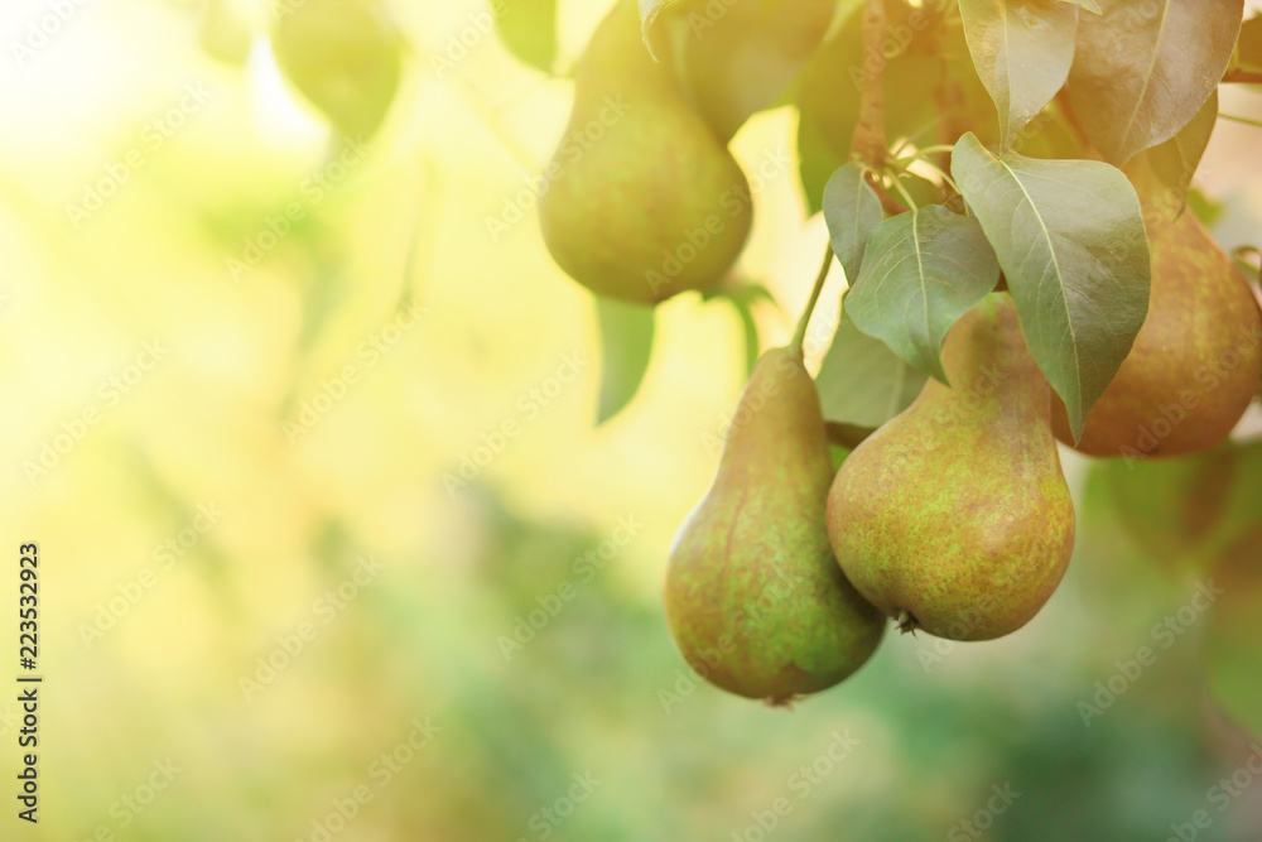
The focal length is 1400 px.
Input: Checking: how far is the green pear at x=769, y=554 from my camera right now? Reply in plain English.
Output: The distance between the lens and the green pear at x=769, y=554 is 43.8cm.
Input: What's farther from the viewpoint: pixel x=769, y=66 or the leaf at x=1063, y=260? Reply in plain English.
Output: Of pixel x=769, y=66 and the leaf at x=1063, y=260, the one sitting further away is pixel x=769, y=66.
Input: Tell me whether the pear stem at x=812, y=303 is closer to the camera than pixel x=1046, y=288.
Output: no
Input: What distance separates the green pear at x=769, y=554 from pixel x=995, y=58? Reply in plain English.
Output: A straight line from the green pear at x=769, y=554 to pixel x=995, y=58 would be 16.1cm long.
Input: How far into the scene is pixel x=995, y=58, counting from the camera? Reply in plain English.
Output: In this image, the depth of pixel x=995, y=58 is roughly 37.7cm.
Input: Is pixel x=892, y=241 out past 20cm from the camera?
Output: yes
